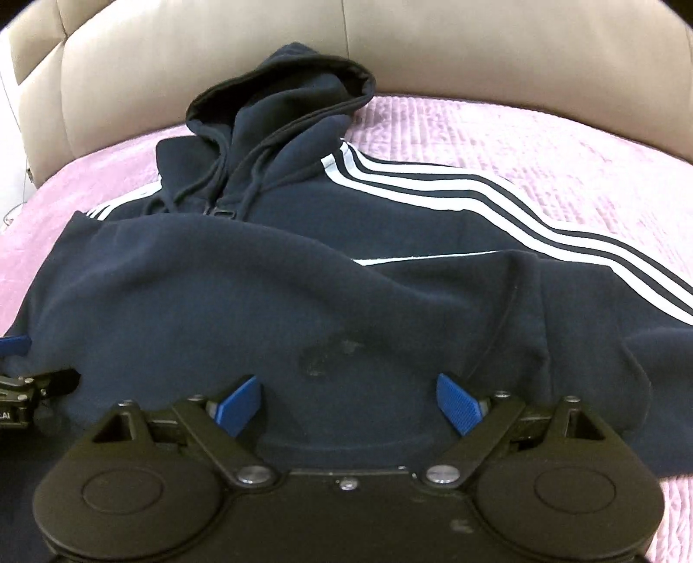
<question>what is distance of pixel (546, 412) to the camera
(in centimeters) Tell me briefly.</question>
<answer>Measured from the camera, pixel (546, 412) is 7.9 centimeters away.</answer>
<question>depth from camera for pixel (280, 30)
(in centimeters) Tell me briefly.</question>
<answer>The distance from the camera to pixel (280, 30) is 34.3 centimeters.</answer>
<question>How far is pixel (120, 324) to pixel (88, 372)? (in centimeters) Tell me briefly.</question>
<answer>Going straight from pixel (120, 324) to pixel (88, 372) covers 3.7 centimeters.</answer>
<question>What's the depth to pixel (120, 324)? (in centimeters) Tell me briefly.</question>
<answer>The depth of pixel (120, 324) is 14.4 centimeters.</answer>
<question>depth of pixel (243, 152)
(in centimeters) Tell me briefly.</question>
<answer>The z-distance from the camera to pixel (243, 152) is 28.3 centimeters.</answer>
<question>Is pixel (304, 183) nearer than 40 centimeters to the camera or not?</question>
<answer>yep</answer>
